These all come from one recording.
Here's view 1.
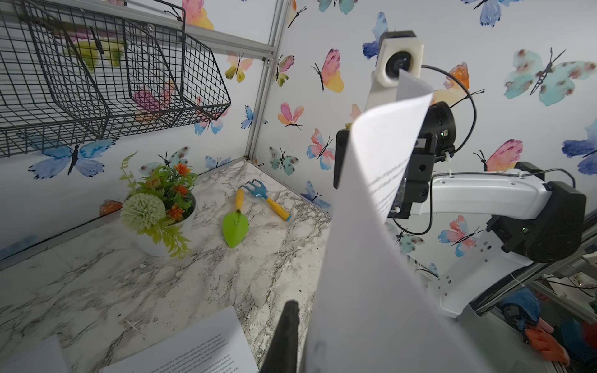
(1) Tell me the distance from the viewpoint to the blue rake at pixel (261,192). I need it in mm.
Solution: 742 millimeters.
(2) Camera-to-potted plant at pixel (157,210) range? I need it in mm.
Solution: 379 millimeters.
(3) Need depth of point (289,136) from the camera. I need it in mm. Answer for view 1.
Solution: 866 millimeters.
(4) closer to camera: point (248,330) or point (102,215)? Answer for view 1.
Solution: Point (248,330).
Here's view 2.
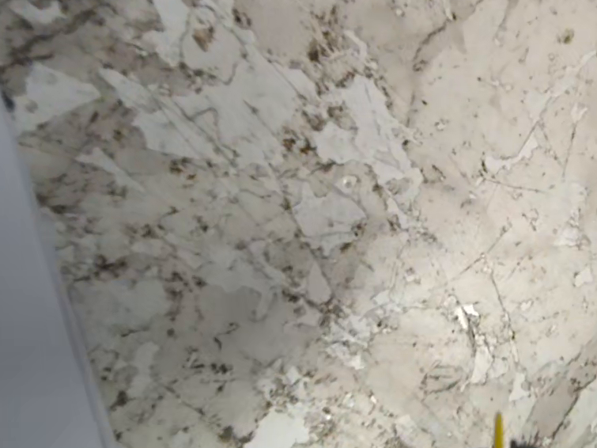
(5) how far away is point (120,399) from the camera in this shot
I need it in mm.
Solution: 156 millimeters.
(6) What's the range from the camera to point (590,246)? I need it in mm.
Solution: 162 millimeters.
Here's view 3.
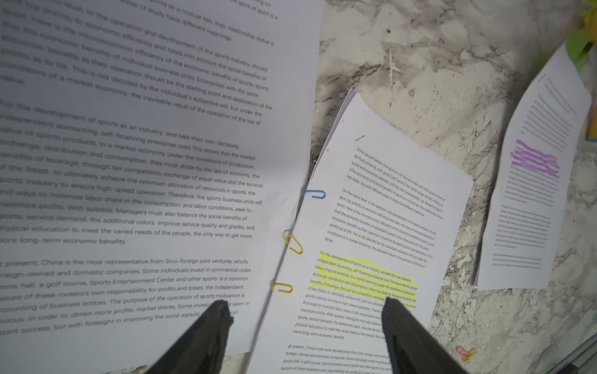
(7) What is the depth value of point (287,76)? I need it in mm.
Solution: 167 millimeters.
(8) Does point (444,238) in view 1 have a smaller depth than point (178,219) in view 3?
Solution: No.
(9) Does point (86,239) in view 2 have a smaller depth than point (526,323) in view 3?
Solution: Yes.
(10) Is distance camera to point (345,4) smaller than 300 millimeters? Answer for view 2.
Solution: Yes.
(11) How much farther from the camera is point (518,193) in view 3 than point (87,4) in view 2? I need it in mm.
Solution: 155 millimeters.
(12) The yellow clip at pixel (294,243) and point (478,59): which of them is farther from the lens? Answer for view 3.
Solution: Point (478,59).
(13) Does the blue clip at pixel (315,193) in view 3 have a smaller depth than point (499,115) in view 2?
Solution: No.
